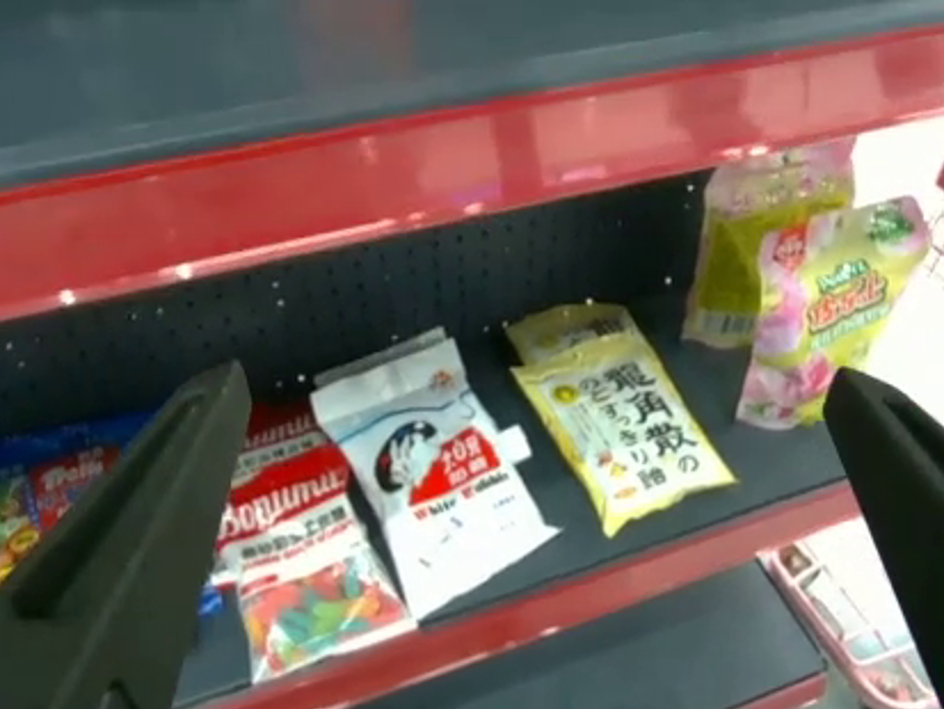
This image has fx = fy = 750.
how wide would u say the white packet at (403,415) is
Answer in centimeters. It measures about 12.0 cm.
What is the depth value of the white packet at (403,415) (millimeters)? I'd estimate 658 mm.
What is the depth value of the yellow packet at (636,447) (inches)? The depth is 26.2 in.
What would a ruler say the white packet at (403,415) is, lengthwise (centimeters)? I make the white packet at (403,415) about 21.1 cm.
